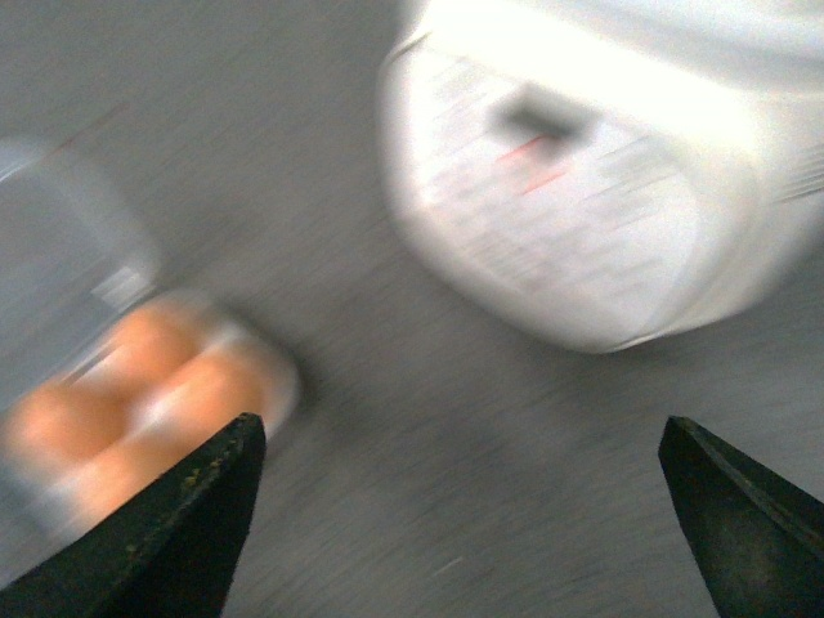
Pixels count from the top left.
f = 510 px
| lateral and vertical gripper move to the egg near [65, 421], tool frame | left: 0.150 m / down: 0.072 m |
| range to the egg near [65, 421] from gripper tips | 0.185 m |
